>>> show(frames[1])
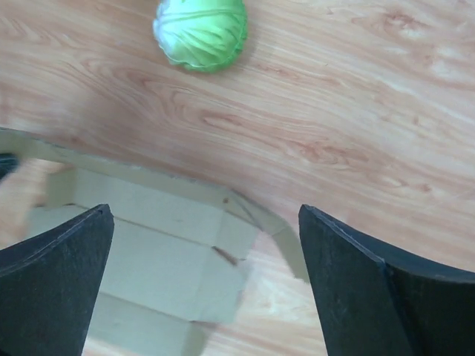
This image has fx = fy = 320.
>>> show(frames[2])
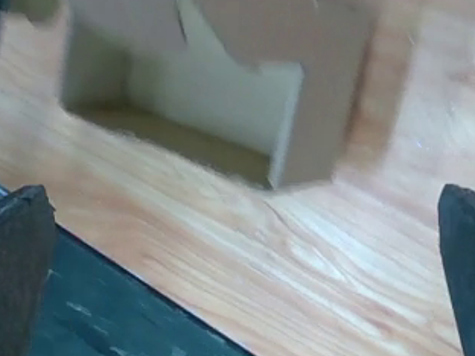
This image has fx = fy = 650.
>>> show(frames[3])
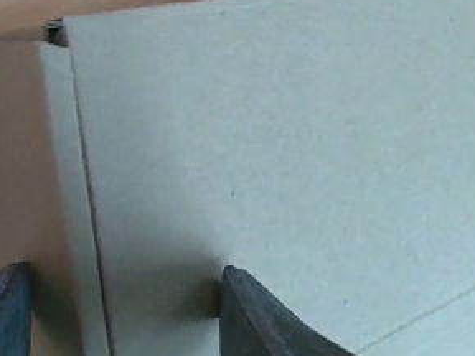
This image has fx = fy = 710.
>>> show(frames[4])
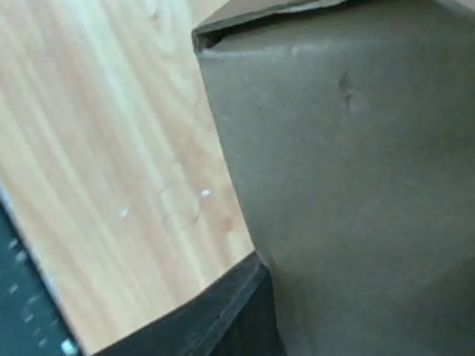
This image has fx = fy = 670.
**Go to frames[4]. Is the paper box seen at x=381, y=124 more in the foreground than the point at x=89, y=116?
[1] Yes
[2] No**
1

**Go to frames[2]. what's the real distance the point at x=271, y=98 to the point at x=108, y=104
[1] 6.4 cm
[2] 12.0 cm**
2

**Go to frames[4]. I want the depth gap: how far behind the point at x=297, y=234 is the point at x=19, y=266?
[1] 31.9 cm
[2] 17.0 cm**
2

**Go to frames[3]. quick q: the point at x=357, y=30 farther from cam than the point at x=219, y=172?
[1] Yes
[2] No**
1

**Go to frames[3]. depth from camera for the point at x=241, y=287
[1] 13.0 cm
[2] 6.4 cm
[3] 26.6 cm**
1

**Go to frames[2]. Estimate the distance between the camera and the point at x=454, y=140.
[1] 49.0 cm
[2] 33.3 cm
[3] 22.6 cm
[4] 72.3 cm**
2

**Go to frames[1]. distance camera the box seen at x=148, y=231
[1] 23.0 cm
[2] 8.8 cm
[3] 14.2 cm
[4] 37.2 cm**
4

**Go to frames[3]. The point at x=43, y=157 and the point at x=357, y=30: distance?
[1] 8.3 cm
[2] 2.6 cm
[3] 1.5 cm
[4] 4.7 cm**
1

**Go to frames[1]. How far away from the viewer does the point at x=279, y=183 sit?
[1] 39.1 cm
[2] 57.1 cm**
1

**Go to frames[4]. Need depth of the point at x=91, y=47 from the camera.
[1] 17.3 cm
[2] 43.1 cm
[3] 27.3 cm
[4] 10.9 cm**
3

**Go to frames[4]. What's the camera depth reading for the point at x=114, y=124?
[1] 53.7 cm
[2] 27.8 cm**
2

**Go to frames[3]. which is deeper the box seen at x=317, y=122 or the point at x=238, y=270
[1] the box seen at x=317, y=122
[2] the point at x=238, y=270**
1

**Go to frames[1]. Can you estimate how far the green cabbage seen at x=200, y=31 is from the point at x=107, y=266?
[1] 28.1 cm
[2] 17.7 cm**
1

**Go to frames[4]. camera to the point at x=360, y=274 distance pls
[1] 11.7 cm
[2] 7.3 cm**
1

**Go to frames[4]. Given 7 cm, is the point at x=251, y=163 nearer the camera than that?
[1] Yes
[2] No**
2

